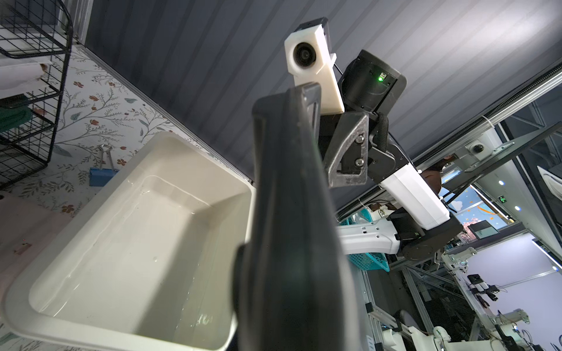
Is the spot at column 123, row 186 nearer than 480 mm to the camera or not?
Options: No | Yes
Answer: Yes
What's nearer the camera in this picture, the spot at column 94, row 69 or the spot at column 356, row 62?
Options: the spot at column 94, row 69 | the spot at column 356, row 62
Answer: the spot at column 356, row 62
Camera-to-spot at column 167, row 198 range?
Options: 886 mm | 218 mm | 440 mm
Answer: 440 mm
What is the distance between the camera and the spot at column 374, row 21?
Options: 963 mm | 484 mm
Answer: 484 mm
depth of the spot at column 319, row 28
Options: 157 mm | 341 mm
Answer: 157 mm
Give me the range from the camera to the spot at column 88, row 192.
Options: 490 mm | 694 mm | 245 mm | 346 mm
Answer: 346 mm
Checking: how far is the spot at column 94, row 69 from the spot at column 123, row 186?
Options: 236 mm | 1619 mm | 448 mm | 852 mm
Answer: 448 mm
